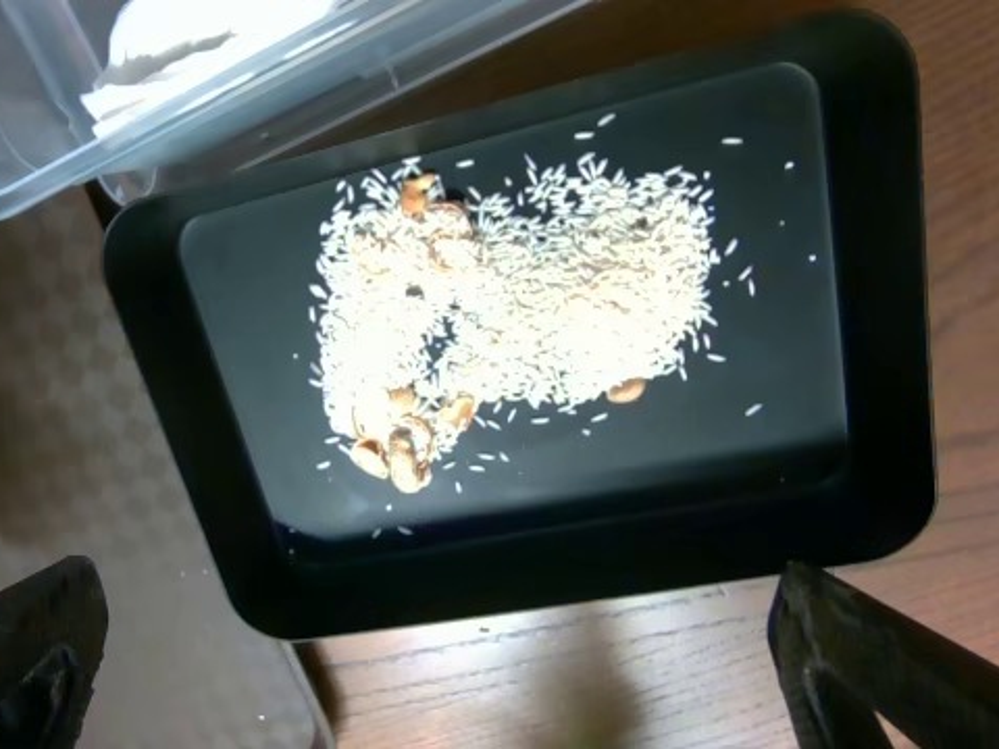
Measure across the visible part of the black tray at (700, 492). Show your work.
Actual size ~ 27.3 cm
Edge pixels: (179, 466), (923, 267)
Size in pixels = sqrt((923 - 179)**2 + (466 - 267)**2) = 770 px
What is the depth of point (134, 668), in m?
0.350
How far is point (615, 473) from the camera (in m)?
0.287
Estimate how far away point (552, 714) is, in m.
0.333
